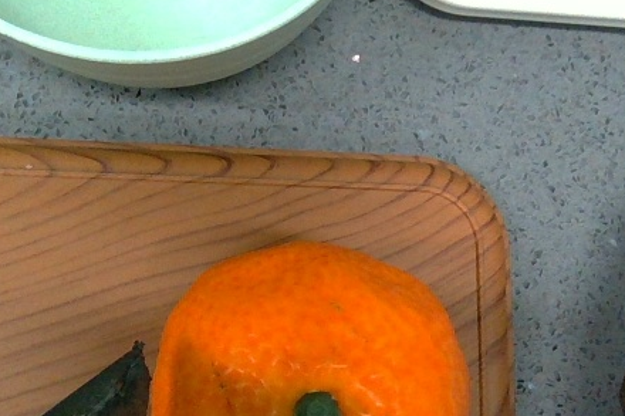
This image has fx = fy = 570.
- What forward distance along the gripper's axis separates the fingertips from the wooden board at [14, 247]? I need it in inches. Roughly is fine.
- Looks like 3 inches.
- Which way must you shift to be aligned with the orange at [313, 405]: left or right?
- Hmm, left.
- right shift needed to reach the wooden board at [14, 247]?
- No.
